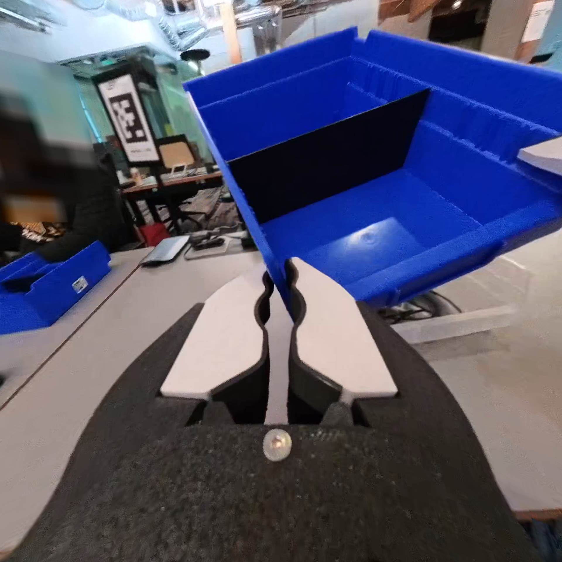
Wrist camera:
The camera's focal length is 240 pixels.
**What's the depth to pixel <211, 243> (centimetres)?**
76.0

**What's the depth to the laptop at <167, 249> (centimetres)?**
77.1

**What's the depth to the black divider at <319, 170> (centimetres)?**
23.0

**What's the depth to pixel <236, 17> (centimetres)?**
388.7

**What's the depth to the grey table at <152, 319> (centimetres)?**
50.0

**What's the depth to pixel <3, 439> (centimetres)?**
32.7

